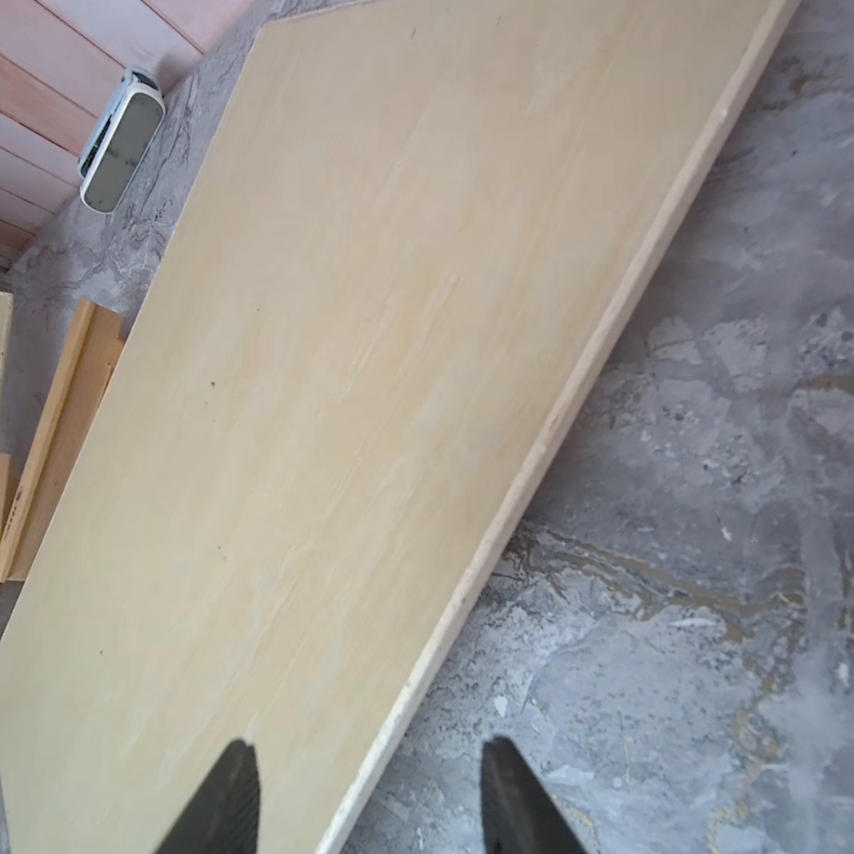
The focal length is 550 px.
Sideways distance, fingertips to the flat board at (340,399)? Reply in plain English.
The side-to-side move that centers the gripper on the flat board at (340,399) is 0.013 m to the left.

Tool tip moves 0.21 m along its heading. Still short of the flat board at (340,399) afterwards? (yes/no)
no

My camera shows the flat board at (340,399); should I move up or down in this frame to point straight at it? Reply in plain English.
To point right at the flat board at (340,399), the image-frame shift for the gripper is up.

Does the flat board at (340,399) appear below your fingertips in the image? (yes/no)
No.

